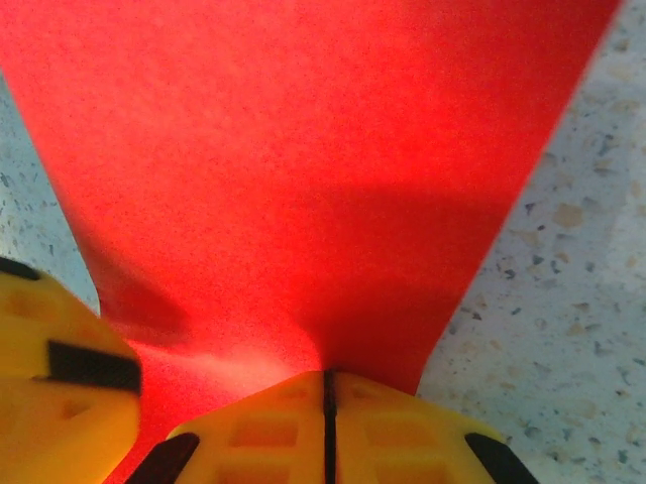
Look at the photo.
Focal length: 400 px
Tell me the distance from the camera to the paper @ (303, 151). I need it in inches. Roughly is fine. Spell it out.

Three inches

Depth estimate for the surface at (190, 258), please. I need it in inches. Roughly is fine. Spell it out.

Four inches

Which sits closer to the camera, the surface at (136, 255) or the surface at (111, 417), in this frame?

The surface at (111, 417)

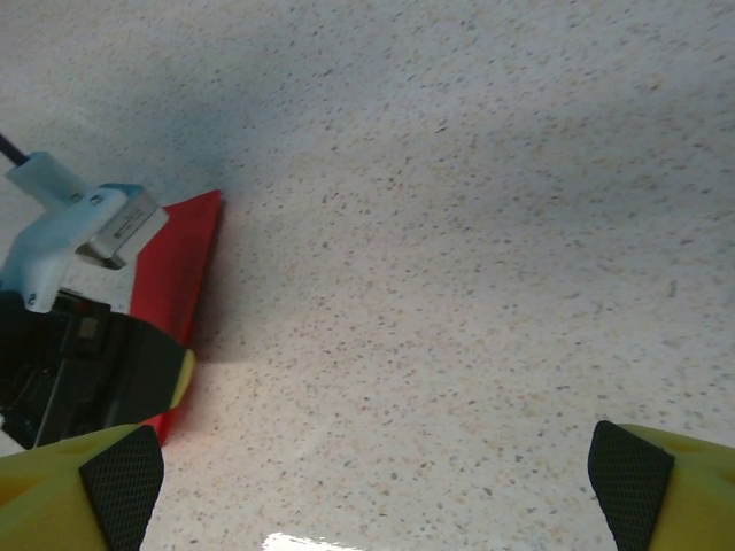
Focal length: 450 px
Tell me the distance from the camera to the red paper @ (177, 270). I need it in inches. Roughly is fine. Spell it out.

Thirteen inches

Depth estimate for the surface at (687, 28), please. I need it in inches. Roughly is fine. Spell it out.

Nine inches

Which sits closer to the camera, the surface at (631, 344) or the surface at (416, 155), in this frame?

The surface at (631, 344)

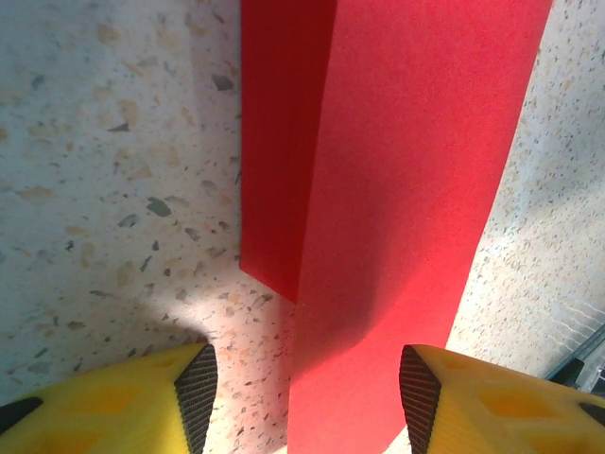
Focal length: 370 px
Tell me the distance from the camera to the paper @ (406, 180). I need it in inches. Roughly is fine. Spell it out.

Three inches

Depth estimate for the surface at (516, 258), please. I need it in inches. Roughly is fine. Spell it out.

Seven inches

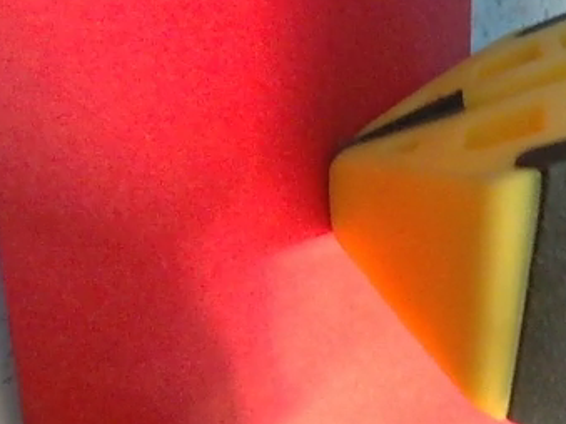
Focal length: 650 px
Tell me the distance from the camera to the red paper @ (191, 102). I need it in inches. Roughly is fine. Spell it out.

Three inches

Depth estimate for the surface at (513, 40), please. I need it in inches. Roughly is fine. Spell it out.

Four inches

